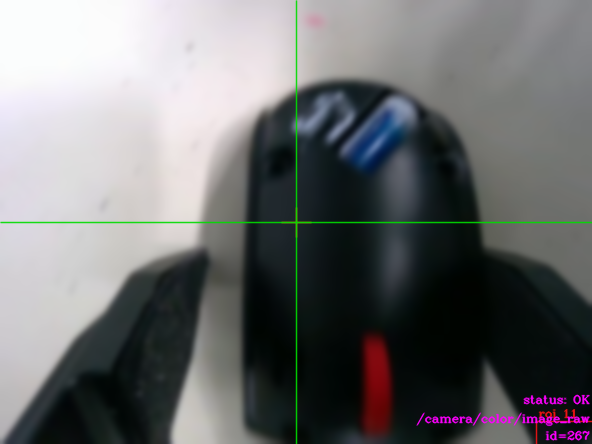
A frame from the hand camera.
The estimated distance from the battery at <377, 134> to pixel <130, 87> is 0.082 meters.
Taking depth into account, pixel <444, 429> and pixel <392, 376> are 0.017 meters apart.
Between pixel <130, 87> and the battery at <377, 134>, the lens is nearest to the battery at <377, 134>.
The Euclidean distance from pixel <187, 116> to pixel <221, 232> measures 0.040 meters.
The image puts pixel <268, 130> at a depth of 0.098 meters.
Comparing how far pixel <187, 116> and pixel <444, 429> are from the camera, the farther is pixel <187, 116>.
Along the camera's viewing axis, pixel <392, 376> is 0.079 meters out.
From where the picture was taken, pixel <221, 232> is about 0.106 meters away.
